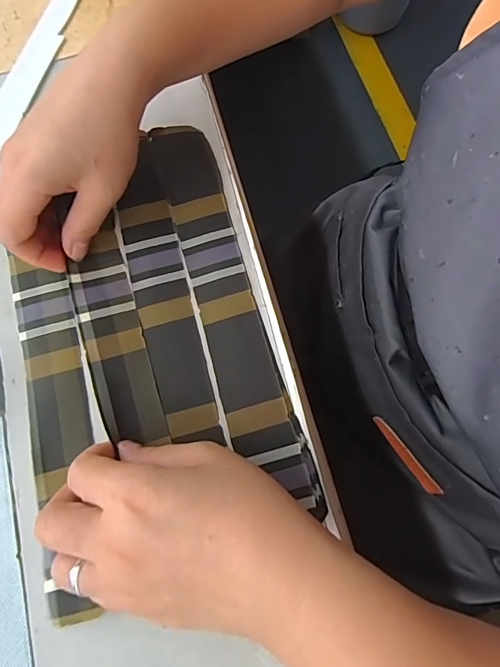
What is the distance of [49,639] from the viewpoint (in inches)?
9.45

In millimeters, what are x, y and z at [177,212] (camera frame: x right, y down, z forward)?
(-49, -83, 275)

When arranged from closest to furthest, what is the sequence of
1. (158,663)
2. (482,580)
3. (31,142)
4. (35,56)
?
(31,142), (158,663), (35,56), (482,580)

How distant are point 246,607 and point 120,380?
13.5cm

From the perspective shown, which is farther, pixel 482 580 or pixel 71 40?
pixel 482 580

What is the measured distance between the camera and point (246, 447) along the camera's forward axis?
25.1 centimetres

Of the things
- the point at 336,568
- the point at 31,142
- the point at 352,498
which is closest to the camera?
the point at 336,568

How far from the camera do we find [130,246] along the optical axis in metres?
0.28

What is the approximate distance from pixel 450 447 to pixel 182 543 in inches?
8.21

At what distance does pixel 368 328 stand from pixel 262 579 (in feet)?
0.68

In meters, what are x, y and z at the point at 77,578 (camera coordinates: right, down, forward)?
(-0.075, 0.103, 0.202)

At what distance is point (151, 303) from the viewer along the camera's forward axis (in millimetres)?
271

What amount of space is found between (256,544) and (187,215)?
0.629 ft

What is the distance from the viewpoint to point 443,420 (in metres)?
0.31

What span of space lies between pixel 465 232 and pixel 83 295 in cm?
21.8

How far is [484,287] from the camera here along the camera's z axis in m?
0.21

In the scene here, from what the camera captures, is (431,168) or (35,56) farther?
(35,56)

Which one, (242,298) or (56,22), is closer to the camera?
(242,298)

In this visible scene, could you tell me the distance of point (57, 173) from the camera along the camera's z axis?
0.687ft

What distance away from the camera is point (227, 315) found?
0.27 m

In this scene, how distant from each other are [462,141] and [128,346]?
0.697ft

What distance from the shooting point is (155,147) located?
279mm

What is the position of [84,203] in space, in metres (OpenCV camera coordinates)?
(-0.093, -0.075, 0.230)
